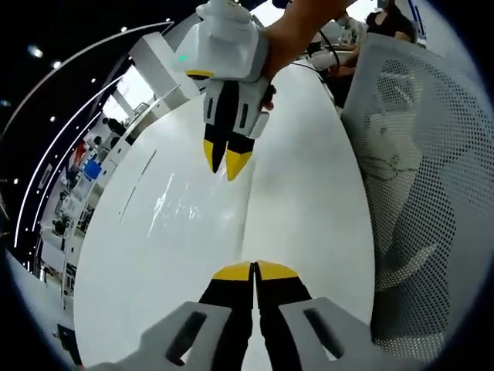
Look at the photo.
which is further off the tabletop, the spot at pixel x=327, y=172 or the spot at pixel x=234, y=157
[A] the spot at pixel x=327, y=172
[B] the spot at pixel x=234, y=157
B
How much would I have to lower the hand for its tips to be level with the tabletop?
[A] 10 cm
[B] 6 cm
B
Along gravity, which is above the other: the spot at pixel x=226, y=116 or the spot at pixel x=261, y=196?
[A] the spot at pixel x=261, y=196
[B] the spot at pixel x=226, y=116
B
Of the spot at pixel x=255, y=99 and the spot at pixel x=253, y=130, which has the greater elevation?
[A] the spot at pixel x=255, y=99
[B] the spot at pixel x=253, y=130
A
